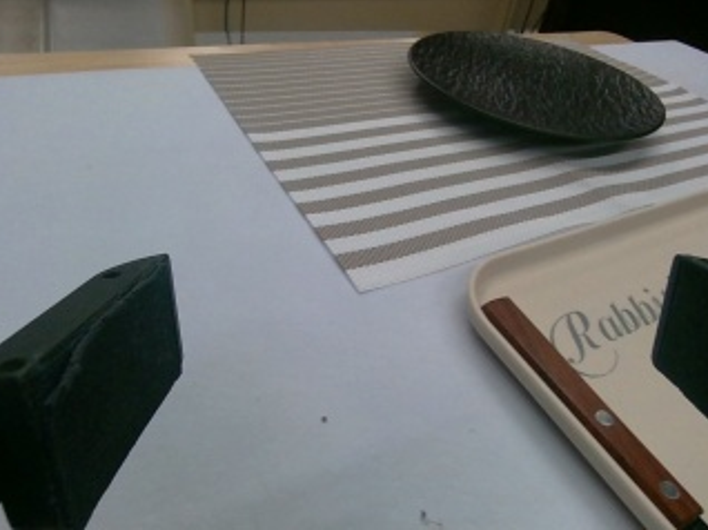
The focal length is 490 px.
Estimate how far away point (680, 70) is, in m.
0.544
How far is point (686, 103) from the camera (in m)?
0.468
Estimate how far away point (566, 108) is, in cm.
39.4
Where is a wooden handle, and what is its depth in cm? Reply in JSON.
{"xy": [662, 488], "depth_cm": 15.3}
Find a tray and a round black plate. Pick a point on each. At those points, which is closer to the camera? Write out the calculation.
Tray: pixel (582, 279), depth ≈ 24.0 cm
Round black plate: pixel (537, 85), depth ≈ 42.1 cm
Comparison: 24.0 < 42.1
Closer to the camera: tray
